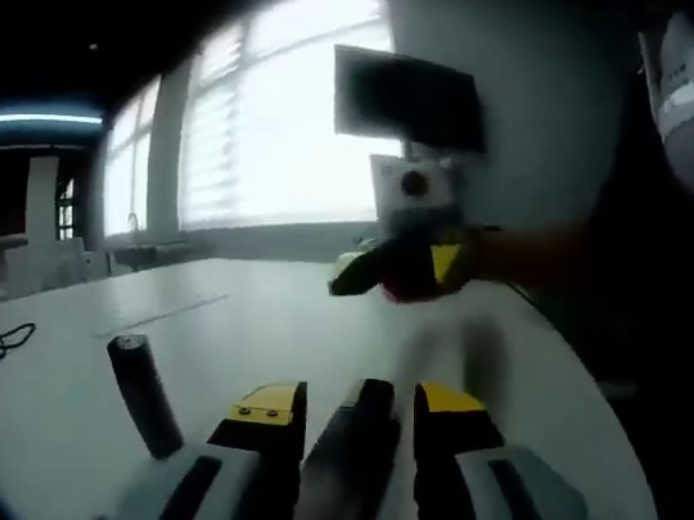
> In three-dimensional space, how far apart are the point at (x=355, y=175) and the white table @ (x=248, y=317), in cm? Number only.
108.0
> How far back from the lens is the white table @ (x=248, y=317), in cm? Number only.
41.4
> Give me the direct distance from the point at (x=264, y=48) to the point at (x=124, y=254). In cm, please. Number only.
199.9
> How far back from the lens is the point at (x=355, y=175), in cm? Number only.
133.7
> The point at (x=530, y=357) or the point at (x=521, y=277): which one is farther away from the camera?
point at (x=521, y=277)
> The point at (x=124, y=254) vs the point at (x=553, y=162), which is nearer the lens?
point at (x=553, y=162)
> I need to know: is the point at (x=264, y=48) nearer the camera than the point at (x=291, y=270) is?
nope
